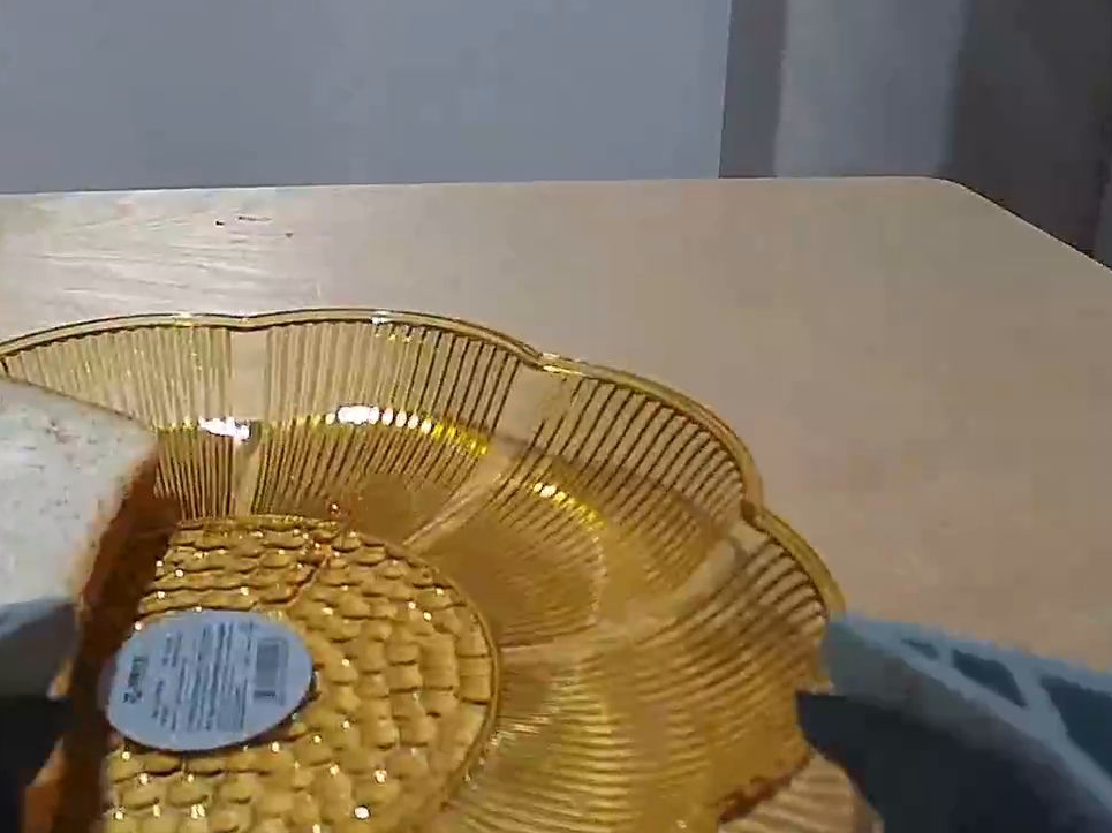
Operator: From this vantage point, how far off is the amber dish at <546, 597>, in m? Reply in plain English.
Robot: The amber dish at <546, 597> has a depth from the camera of 0.226 m.
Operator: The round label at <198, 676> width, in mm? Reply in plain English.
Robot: The span of the round label at <198, 676> from edge to edge is 39 mm.
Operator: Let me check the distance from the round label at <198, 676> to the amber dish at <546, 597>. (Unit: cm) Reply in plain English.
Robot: The direct distance between the round label at <198, 676> and the amber dish at <546, 597> works out to 7.0 cm.
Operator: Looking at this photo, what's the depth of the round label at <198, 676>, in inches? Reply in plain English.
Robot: The round label at <198, 676> is at a depth of 8.1 in.
